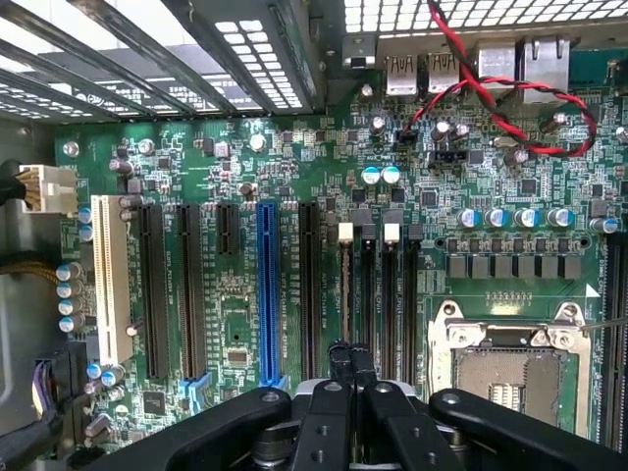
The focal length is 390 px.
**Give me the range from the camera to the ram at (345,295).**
Maybe 170 millimetres.

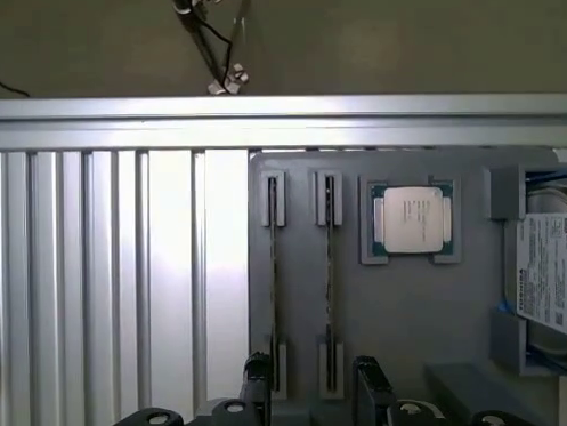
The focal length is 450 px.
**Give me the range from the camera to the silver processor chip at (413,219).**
Maybe 288 millimetres.

